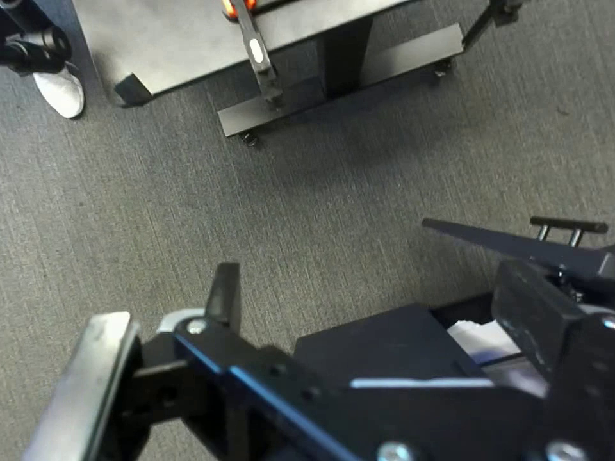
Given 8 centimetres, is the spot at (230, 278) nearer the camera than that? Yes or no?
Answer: no
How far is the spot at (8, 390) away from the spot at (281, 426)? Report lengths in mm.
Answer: 1596
